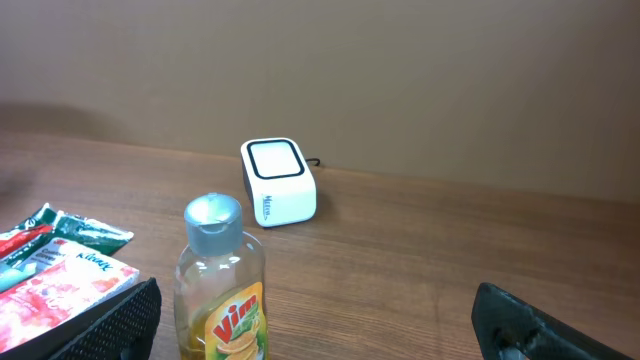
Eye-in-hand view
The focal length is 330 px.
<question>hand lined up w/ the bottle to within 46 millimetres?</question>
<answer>No.</answer>
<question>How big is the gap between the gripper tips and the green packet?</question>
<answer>Estimated at 434 millimetres.</answer>
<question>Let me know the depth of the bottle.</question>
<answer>Somewhere near 187 millimetres.</answer>
